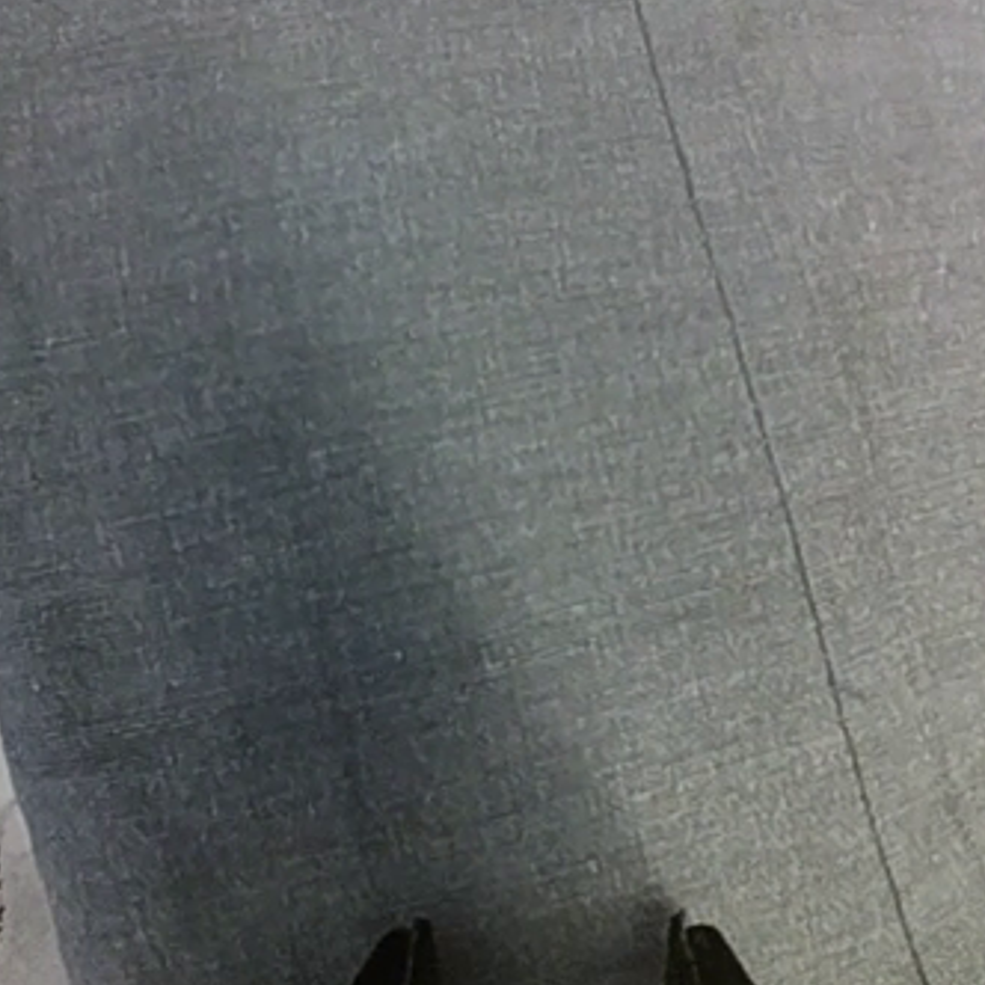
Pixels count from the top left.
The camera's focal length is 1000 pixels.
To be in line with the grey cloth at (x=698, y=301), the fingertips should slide 15 millimetres to the right.
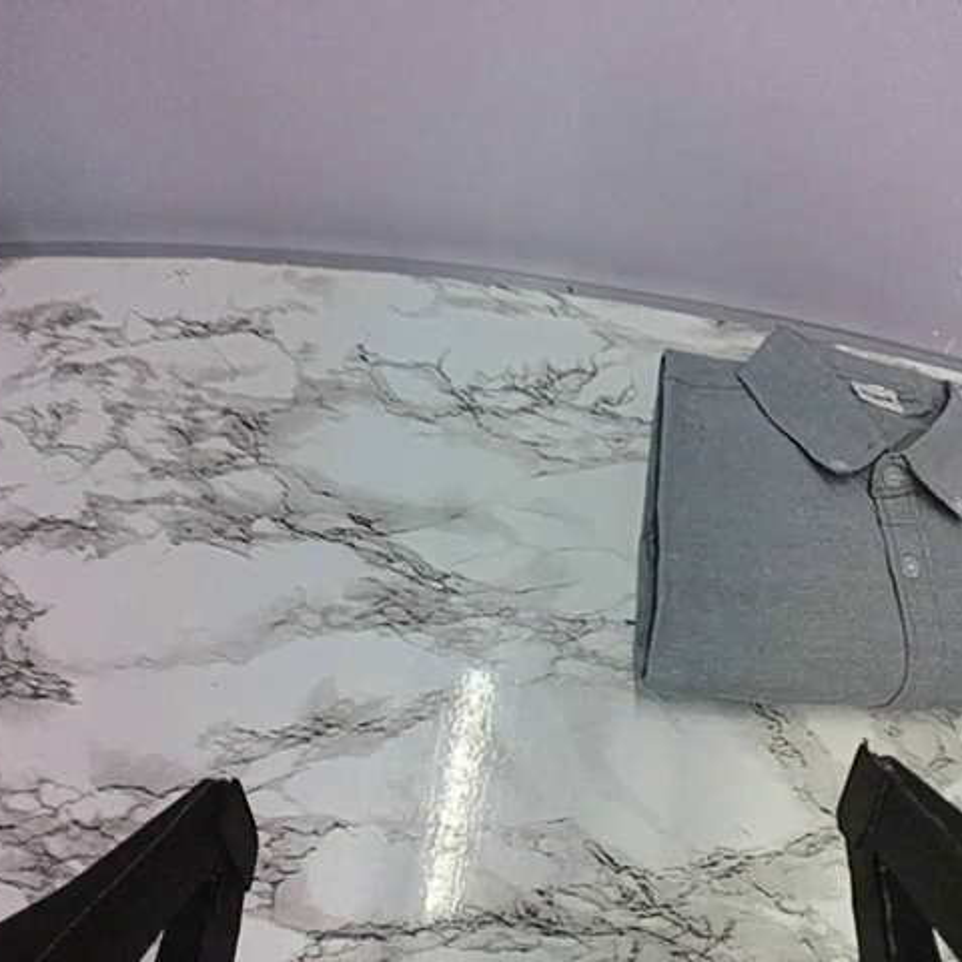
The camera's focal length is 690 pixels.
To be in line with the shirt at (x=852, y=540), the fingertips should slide 162 millimetres to the right.
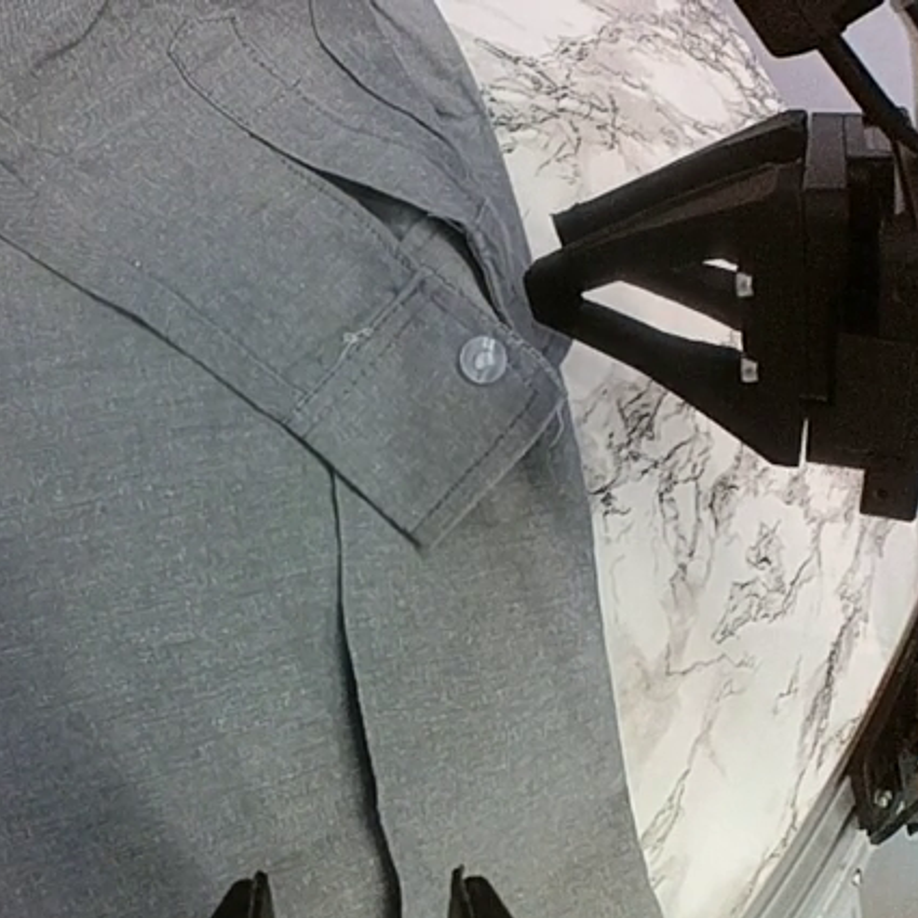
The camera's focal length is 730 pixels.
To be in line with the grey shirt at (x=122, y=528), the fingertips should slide 54 millimetres to the left.
